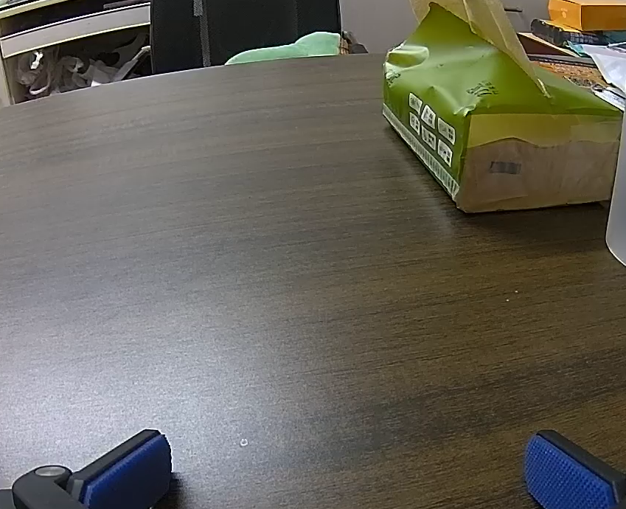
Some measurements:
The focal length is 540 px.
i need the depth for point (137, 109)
436 mm.

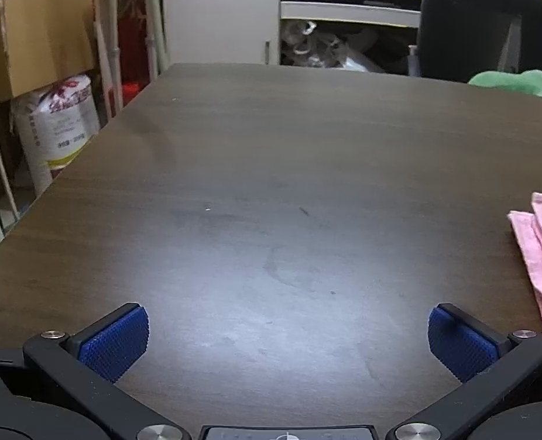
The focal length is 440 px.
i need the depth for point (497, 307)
215 mm.

